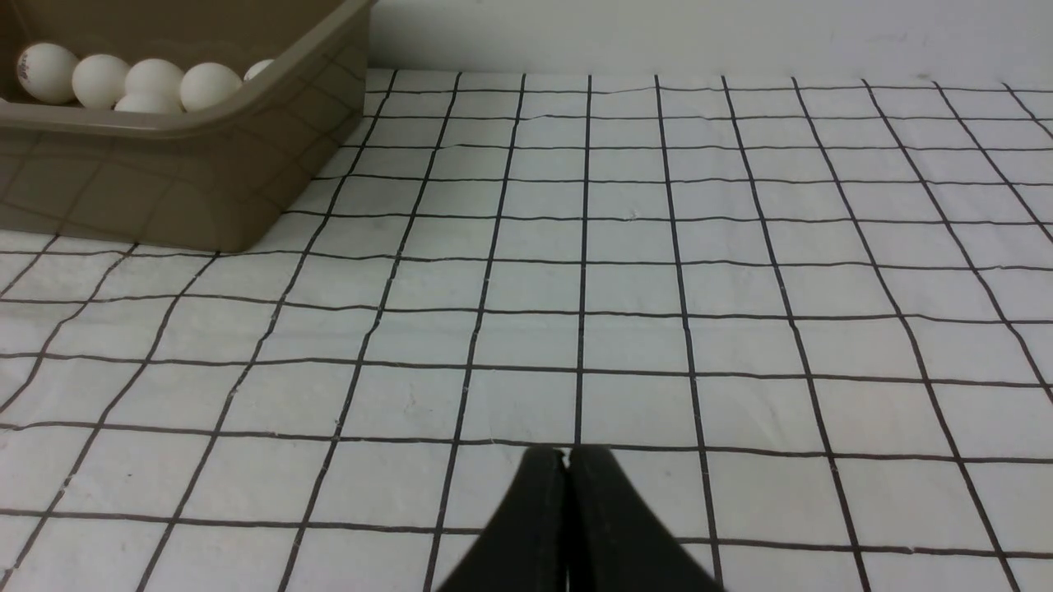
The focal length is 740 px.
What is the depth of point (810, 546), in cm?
25.4
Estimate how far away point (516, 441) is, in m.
0.290
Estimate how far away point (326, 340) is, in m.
0.337
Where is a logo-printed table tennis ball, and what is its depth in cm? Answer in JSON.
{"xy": [100, 72], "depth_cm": 49.0}
